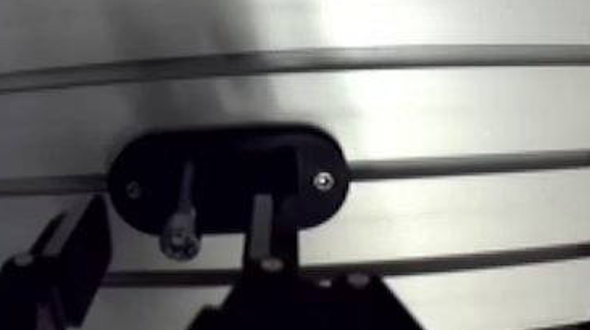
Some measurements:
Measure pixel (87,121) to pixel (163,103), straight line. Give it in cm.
Measured in 3D, the distance from pixel (87,121) to pixel (163,103) is 3.6 cm.
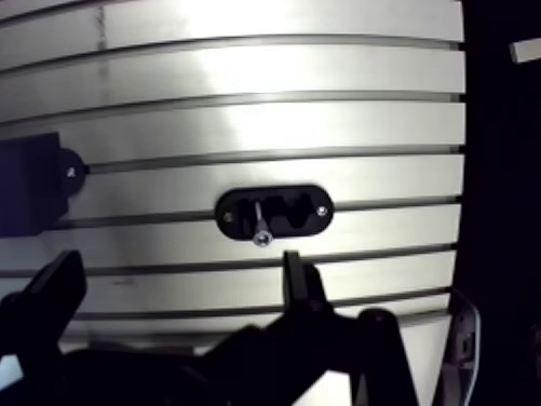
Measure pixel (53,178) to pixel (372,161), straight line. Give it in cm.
Measured in 3D, the distance from pixel (53,178) to pixel (372,161) is 28.0 cm.
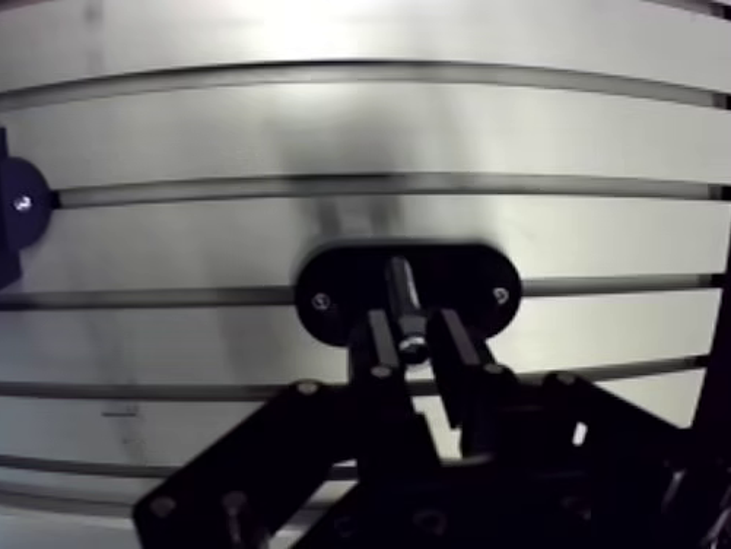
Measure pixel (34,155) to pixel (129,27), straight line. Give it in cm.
Measured in 3D, the distance from pixel (34,155) to pixel (129,27) is 7.5 cm.
